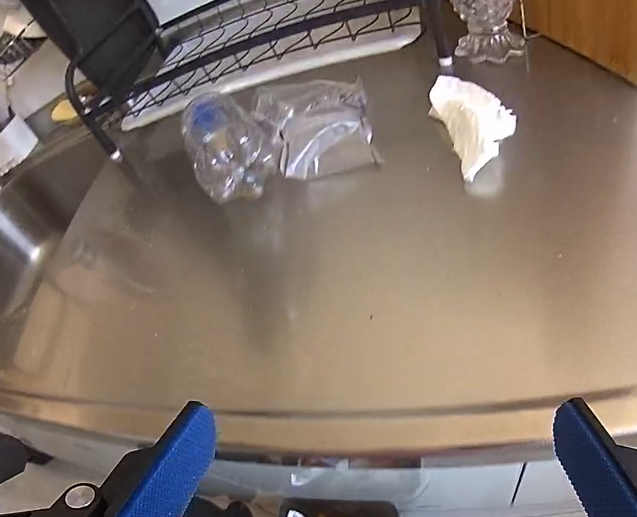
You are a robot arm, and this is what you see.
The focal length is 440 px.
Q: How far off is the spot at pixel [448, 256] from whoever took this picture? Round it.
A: 24 cm.
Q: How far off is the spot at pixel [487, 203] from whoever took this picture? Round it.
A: 25 cm.
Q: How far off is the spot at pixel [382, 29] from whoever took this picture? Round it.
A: 37 cm.
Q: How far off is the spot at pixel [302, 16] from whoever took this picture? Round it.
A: 47 cm.
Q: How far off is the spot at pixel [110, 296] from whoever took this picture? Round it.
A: 34 cm.
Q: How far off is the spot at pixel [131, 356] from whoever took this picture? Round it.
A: 29 cm.
